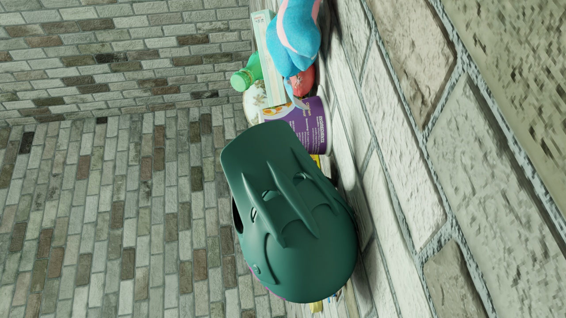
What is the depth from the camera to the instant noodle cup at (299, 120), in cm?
76.4
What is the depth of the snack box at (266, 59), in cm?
85.4
